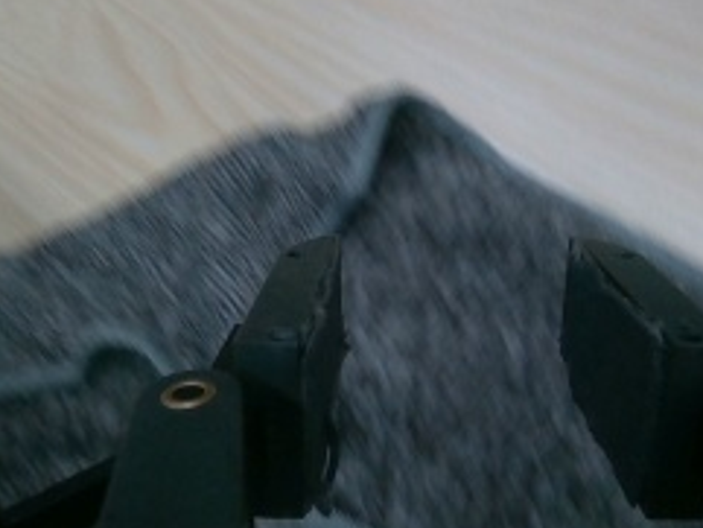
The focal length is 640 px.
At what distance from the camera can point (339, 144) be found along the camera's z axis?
200mm

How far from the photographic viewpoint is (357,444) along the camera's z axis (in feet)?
0.536

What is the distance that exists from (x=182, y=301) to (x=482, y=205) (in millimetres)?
93

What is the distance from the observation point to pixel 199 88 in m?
0.226

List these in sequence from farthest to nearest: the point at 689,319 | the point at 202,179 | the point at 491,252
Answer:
the point at 202,179, the point at 491,252, the point at 689,319

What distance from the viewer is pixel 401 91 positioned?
0.209 m

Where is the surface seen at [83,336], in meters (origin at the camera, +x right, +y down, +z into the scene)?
(-0.077, 0.021, 0.191)

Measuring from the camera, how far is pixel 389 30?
0.726ft

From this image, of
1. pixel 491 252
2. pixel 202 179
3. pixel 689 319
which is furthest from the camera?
pixel 202 179

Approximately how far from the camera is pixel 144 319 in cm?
19.1

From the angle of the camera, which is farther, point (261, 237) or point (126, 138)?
point (126, 138)

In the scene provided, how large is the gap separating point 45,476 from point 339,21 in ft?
0.563

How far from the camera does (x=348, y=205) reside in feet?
0.632

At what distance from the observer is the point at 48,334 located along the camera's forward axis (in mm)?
192

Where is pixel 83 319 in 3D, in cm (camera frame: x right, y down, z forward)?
(-7.8, 1.6, 19.3)

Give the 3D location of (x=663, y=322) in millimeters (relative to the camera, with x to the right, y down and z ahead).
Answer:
(36, 7, 71)

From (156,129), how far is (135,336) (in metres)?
0.075

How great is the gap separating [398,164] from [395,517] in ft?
0.331

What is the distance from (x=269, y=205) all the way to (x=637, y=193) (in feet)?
0.361

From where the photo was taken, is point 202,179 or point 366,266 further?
point 202,179

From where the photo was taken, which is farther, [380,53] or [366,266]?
[380,53]

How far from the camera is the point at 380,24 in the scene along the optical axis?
0.732 ft

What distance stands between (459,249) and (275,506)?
117 millimetres
